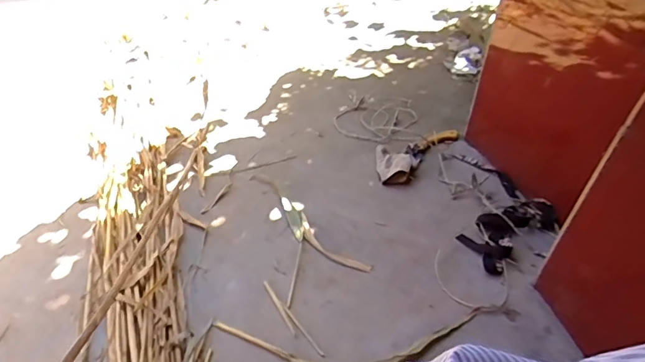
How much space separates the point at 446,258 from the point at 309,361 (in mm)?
445

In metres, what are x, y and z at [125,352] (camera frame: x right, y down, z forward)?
(-0.433, 0.379, 1.009)

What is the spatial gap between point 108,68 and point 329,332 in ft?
5.792

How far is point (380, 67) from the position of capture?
2.253m

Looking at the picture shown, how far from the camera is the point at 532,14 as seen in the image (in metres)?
2.430

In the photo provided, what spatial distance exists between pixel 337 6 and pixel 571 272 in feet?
7.422

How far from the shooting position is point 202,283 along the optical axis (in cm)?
119.7

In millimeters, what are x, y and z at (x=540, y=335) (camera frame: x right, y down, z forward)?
(483, 343, 1018)

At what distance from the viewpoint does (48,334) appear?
1.109 metres

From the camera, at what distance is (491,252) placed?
1.184 meters

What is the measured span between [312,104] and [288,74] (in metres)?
0.338

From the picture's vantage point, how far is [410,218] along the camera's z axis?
133.6 centimetres

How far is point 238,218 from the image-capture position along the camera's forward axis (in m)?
1.383

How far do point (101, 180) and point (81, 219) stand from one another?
155 millimetres

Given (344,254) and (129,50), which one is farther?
(129,50)

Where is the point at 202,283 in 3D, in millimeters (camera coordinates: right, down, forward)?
(-313, 267, 1198)

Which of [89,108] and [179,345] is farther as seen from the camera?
[89,108]

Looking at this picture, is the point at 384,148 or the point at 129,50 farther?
the point at 129,50

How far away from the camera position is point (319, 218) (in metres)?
1.346

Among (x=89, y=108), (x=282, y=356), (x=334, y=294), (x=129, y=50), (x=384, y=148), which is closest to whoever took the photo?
(x=282, y=356)

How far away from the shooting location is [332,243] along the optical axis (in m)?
1.264

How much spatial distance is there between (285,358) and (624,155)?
0.776 metres

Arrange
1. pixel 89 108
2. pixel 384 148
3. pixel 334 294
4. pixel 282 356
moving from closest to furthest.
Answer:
pixel 282 356 < pixel 334 294 < pixel 384 148 < pixel 89 108
